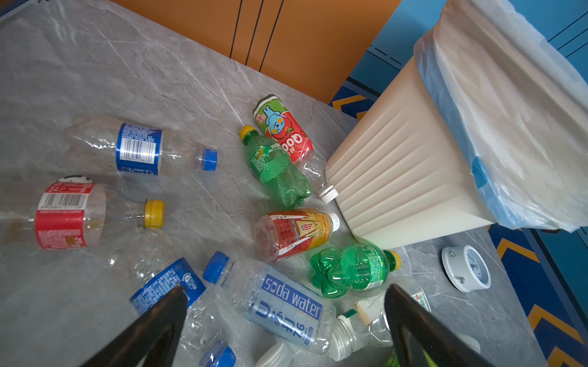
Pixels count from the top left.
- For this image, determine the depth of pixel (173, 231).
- Approx. 26.8 cm
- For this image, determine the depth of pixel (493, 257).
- Approx. 55.1 cm
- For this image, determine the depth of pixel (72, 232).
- Approx. 18.8 cm
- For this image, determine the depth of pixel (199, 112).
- Approx. 37.0 cm
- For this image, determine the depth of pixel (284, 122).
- Approx. 36.0 cm
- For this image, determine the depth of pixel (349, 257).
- Approx. 29.1 cm
